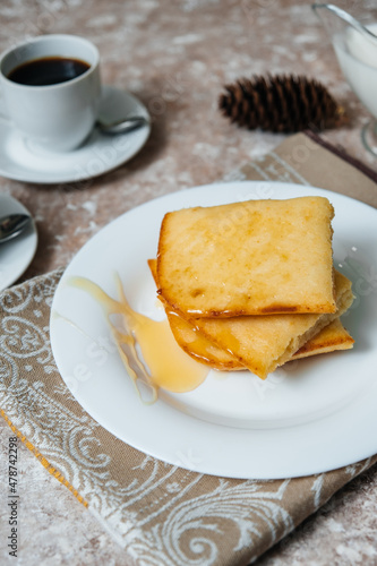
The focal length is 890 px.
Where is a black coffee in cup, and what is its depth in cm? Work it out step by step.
Location: (48, 70)
Opposite edges: (7, 77), (90, 66)
Span in pixels = √((90 − 7)² + (77 − 66)²) = 84 px
Actual span ≈ 6.9 cm
Depth = focal length × actual span / span in pixels = 890 × 6.9 / 84 = 73.1 cm
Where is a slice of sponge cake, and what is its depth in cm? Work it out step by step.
Location: (259, 334)
Opposite edges: (176, 339), (345, 332)
Span in pixels = √((345 − 176)² + (339 − 332)²) = 169 px
Actual span ≈ 10.4 cm
Depth = focal length × actual span / span in pixels = 890 × 10.4 / 169 = 54.8 cm
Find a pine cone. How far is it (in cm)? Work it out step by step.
Location: (281, 104)
Opposite edges: (219, 99), (343, 109)
Span in pixels = √((343 − 219)² + (109 − 99)²) = 124 px
Actual span ≈ 10.7 cm
Depth = focal length × actual span / span in pixels = 890 × 10.7 / 124 = 76.8 cm
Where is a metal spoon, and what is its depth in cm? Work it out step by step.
Location: (122, 125)
Opposite edges: (99, 128), (148, 120)
Span in pixels = √((148 − 99)² + (128 − 120)²) = 50 px
Actual span ≈ 4.3 cm
Depth = focal length × actual span / span in pixels = 890 × 4.3 / 50 = 76.5 cm
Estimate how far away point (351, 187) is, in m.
0.680
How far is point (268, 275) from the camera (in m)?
0.536
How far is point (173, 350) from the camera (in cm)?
57.1
